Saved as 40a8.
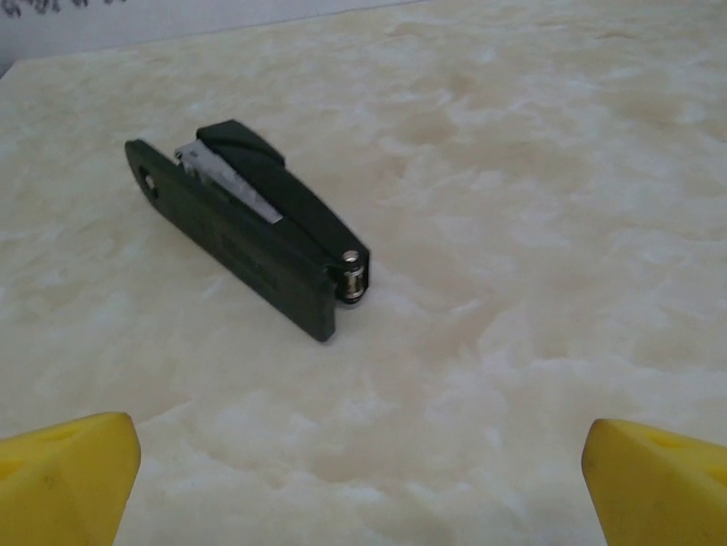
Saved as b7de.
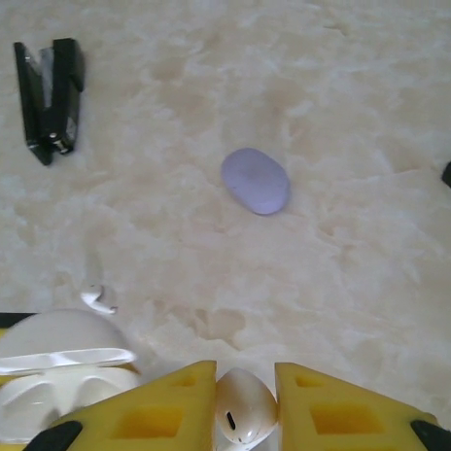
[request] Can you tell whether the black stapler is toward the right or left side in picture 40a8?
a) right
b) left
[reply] b
